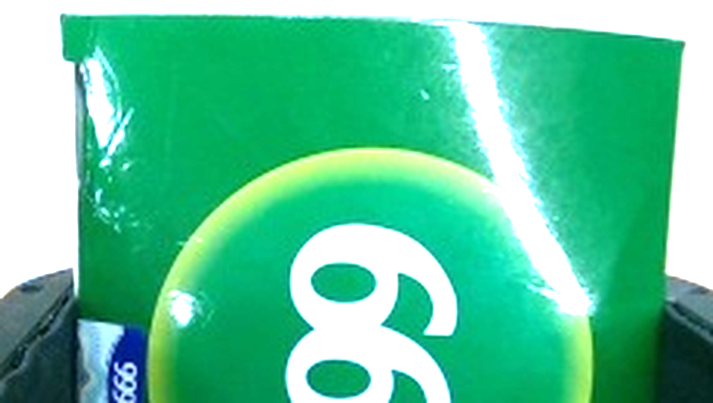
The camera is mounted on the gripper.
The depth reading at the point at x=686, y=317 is 8.4 cm.
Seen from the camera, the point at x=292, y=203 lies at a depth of 8.1 cm.
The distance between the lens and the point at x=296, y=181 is 8.1 cm.
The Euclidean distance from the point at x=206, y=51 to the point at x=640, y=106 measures 5.1 cm.
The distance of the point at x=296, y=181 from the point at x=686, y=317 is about 5.0 cm.
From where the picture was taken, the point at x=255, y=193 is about 8.0 cm away.
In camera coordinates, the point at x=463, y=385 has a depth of 8.2 cm.
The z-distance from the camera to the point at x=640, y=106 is 8.4 cm.
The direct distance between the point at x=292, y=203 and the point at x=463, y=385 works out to 3.0 cm.
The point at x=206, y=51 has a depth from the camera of 8.0 cm.
